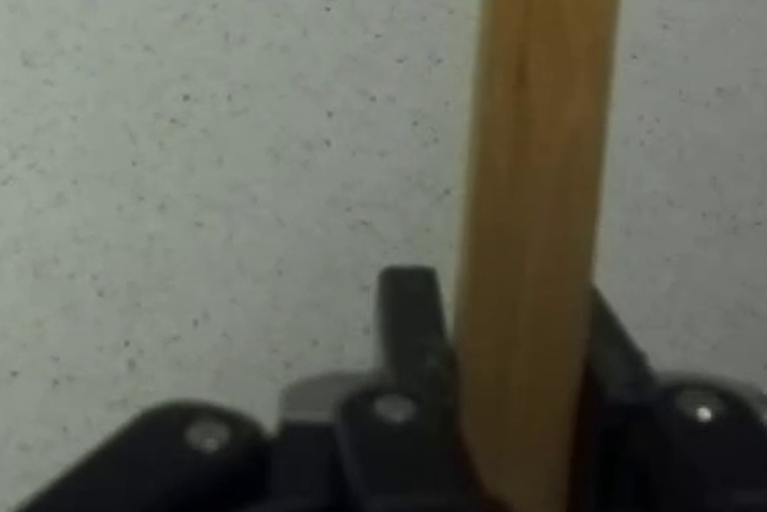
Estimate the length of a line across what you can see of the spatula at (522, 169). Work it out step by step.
Actual size ≈ 1.4 cm
Opposite edges: (469, 165), (602, 177)
Apparent size = √((602 - 469)² + (177 - 165)²) = 134 px
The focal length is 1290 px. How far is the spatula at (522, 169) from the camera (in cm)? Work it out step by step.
Depth = focal length × actual size / apparent size = 1290 × 1.4 / 134 = 13.5 cm
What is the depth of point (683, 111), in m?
0.424
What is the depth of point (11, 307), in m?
0.310
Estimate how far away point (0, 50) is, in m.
0.326
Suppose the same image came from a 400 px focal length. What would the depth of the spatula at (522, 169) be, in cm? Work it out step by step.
Depth = focal length × actual size / apparent size = 400 × 1.4 / 134 = 4.2 cm
